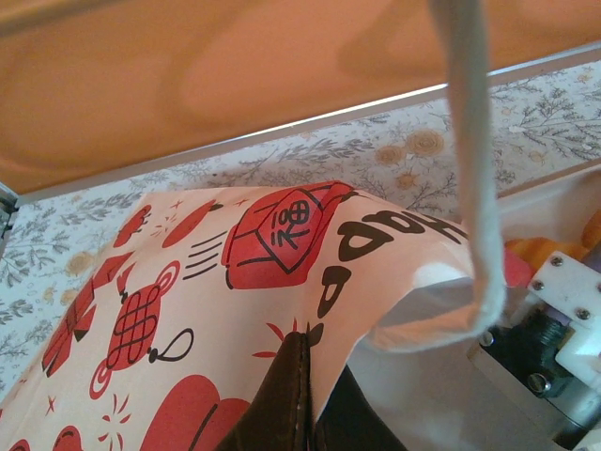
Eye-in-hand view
Input: In this picture, how far from the camera is the surface at (x=452, y=151)?
Output: I'd estimate 15.0 inches.
Input: Is the surface at (x=181, y=33) out past 30 inches from the camera? Answer yes or no.
Output: No.
Input: Which is closer to where the photo was taken from, the surface at (x=499, y=60) or the surface at (x=506, y=148)?
Output: Looks like the surface at (x=506, y=148).
Input: 40 inches: is the surface at (x=293, y=116) farther than that from the camera? Answer yes or no.
Output: No.
Input: From where this photo was taken, how far away is the surface at (x=428, y=147)?
Output: 15.4 inches from the camera.
Input: Can you tell how far the surface at (x=576, y=53) is from the camera?
Output: 16.9 inches from the camera.
